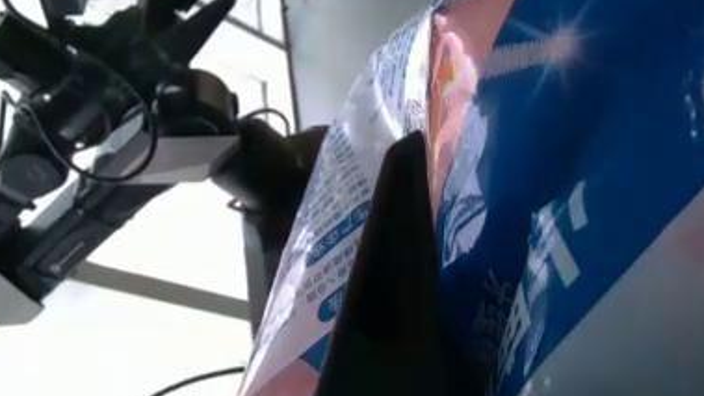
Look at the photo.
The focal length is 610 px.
* **the spot at (x=8, y=225) depth (m):** 0.64
* **shallower of the spot at (x=80, y=103) and the spot at (x=272, y=84):** spot at (x=80, y=103)
* **the spot at (x=329, y=34) range from camera (m):** 2.78
* **the spot at (x=134, y=315) range from camera (m):** 1.76
* **the spot at (x=257, y=84) compared to the spot at (x=129, y=370), nearer:** spot at (x=129, y=370)
* **spatial distance the spot at (x=134, y=315) to the spot at (x=272, y=84) (m):** 1.54
